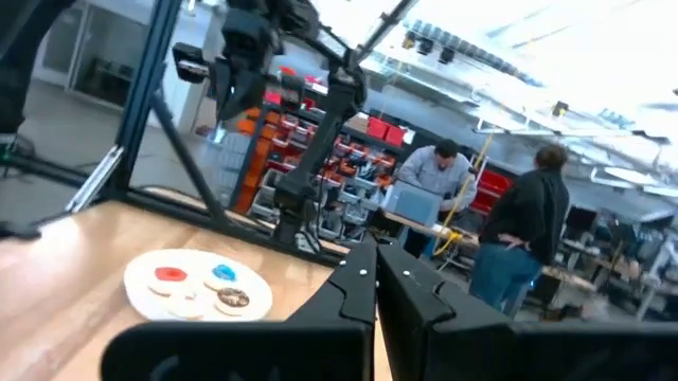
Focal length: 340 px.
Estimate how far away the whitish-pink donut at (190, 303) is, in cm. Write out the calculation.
Physical span ≈ 4.1 cm
Opposite edges: (167, 306), (203, 306)
Apparent span = 203 - 167 = 36 px
Depth = focal length × physical span / apparent span = 340 × 4.1 / 36 = 38.7 cm
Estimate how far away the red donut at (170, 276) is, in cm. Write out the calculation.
Physical span ≈ 4.0 cm
Opposite edges: (155, 274), (185, 274)
Apparent span = 185 - 155 = 30 px
Depth = focal length × physical span / apparent span = 340 × 4.0 / 30 = 45.3 cm
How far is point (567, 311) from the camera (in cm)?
234.0
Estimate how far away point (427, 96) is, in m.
4.43
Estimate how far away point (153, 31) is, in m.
0.63
